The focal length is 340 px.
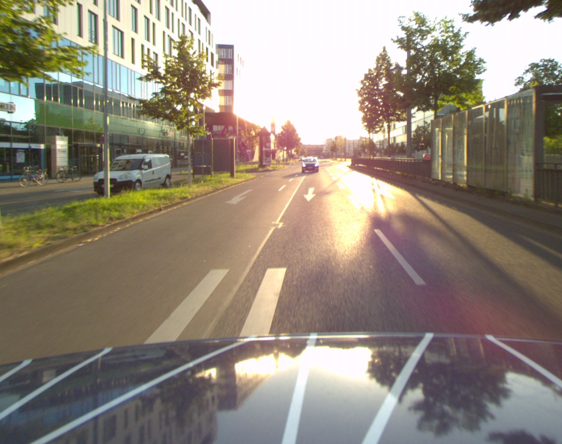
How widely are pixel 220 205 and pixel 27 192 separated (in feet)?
40.0

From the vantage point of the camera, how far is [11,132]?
22648mm

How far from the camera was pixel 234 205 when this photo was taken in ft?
41.2

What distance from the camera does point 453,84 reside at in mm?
13062

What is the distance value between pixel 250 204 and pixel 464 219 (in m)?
7.14

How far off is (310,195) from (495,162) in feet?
23.2

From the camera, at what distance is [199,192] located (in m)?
15.0

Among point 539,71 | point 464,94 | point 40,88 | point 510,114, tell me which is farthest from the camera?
point 539,71

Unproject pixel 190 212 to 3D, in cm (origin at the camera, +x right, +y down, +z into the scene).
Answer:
(-278, -35, 1128)

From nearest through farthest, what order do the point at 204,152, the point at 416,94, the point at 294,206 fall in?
1. the point at 294,206
2. the point at 416,94
3. the point at 204,152

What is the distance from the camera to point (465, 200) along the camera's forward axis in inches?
405

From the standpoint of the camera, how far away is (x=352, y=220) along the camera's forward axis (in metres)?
8.71

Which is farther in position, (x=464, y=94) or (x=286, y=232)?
(x=464, y=94)

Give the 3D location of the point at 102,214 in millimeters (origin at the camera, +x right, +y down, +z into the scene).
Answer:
(-4644, -278, 9681)

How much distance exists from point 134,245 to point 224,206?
4.94 meters

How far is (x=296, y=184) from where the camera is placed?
19690mm

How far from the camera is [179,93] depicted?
52.0 ft

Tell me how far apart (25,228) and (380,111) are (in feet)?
71.8

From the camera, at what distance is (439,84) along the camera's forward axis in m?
13.4

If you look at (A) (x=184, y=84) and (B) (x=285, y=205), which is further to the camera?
(A) (x=184, y=84)

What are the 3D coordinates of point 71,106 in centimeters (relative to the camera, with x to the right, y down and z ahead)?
(-1623, -909, 2733)

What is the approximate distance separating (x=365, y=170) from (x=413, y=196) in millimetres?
19936

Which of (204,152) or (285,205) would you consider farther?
(204,152)
